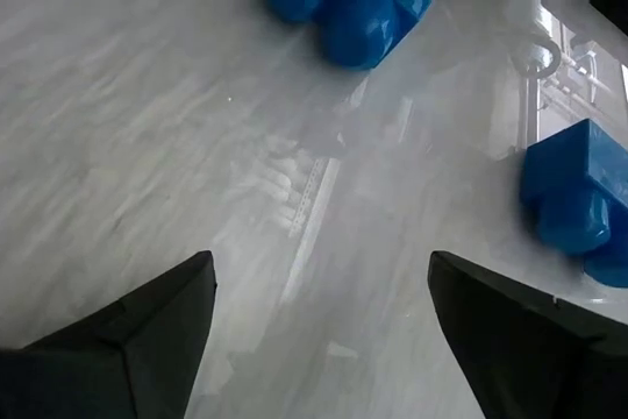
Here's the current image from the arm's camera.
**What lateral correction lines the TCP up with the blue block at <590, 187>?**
Looks like 125 mm right.

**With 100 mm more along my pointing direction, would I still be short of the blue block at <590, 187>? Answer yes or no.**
No.

